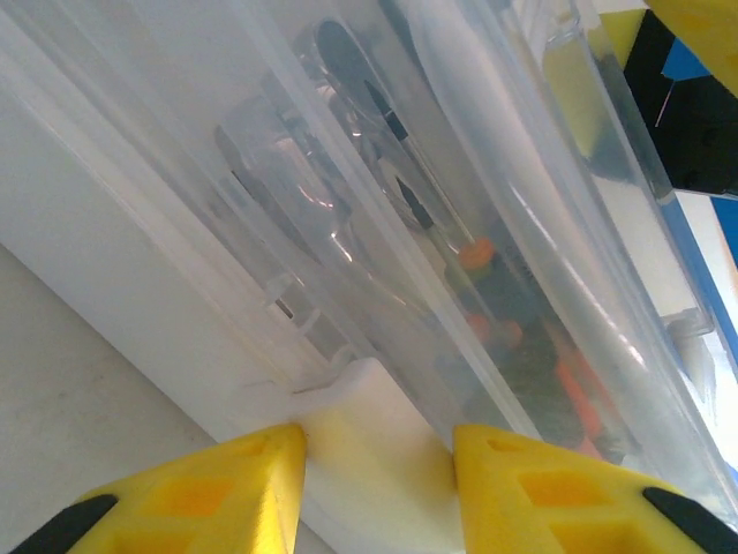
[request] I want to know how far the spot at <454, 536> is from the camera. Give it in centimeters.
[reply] 9.6 cm
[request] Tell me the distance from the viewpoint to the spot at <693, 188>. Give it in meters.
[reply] 0.173 m
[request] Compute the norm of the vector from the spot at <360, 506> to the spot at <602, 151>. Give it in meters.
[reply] 0.177 m
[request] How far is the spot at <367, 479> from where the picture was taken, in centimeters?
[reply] 9.5 cm
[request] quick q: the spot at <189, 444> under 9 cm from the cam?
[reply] no
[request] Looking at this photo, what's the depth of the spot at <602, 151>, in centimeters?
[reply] 19.7 cm
